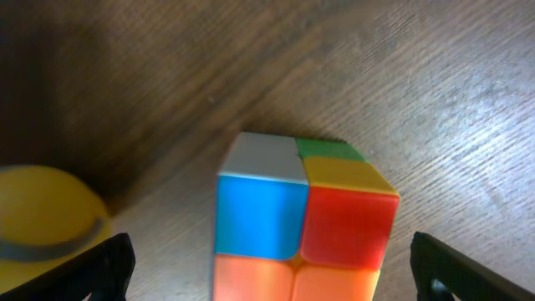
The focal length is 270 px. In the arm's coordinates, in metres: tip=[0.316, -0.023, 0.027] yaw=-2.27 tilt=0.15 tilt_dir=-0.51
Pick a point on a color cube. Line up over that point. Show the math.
Color cube: at (307, 200)
Spot straight below the gripper: (264, 249)
Error right in the picture ≈ 0.012 m
Error up in the picture ≈ 0.026 m
Picture right, in the arm's axes = (cos(yaw), sin(yaw)) = (cos(-2.27), sin(-2.27)) = (-0.644, -0.765)
Picture up, in the arm's axes = (-sin(yaw), cos(yaw)) = (0.765, -0.644)
Move = error right × picture right + error up × picture up = 0.012 × (-0.644, -0.765) + 0.026 × (0.765, -0.644) = (0.012, -0.026) m
Goal = tip + move = (0.316, -0.023) + (0.012, -0.026) = (0.328, -0.049) m
Length of the move = √(0.012² + (-0.026)²) = 0.029 m
Lined up already (within 0.02 m)? 0.029 ≥ 0.02, so no
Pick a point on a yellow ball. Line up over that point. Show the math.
Yellow ball: at (54, 220)
Spot straight below the gripper: (264, 249)
Error right in the picture ≈ -0.077 m
Error up in the picture ≈ 0.007 m
Picture right, in the arm's axes = (cos(yaw), sin(yaw)) = (cos(-2.27), sin(-2.27)) = (-0.644, -0.765)
Picture up, in the arm's axes = (-sin(yaw), cos(yaw)) = (0.765, -0.644)
Move = error right × picture right + error up × picture up = -0.077 × (-0.644, -0.765) + 0.007 × (0.765, -0.644) = (0.055, 0.054) m
Goal = tip + move = (0.316, -0.023) + (0.055, 0.054) = (0.371, 0.031) m
Length of the move = √(0.055² + 0.054²) = 0.077 m
Lined up already (within 0.02 m)? 0.077 ≥ 0.02, so no
